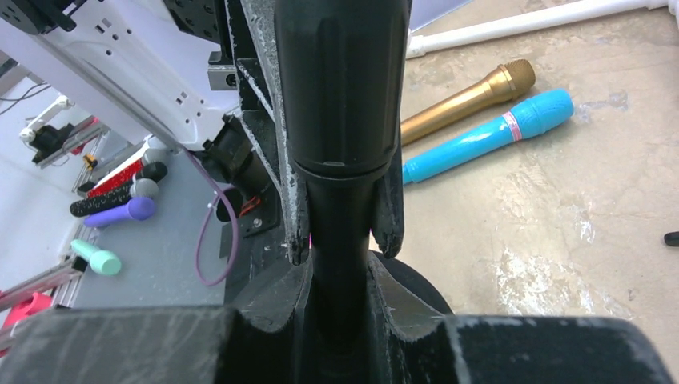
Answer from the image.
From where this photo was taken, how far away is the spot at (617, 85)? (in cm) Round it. approximately 41 centimeters
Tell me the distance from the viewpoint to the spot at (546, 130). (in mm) approximately 405 millimeters
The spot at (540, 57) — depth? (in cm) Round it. approximately 49 centimeters
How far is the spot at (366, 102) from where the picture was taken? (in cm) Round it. approximately 7 centimeters
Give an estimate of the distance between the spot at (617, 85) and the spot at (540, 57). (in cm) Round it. approximately 11 centimeters
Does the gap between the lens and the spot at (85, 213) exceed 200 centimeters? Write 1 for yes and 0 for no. 0
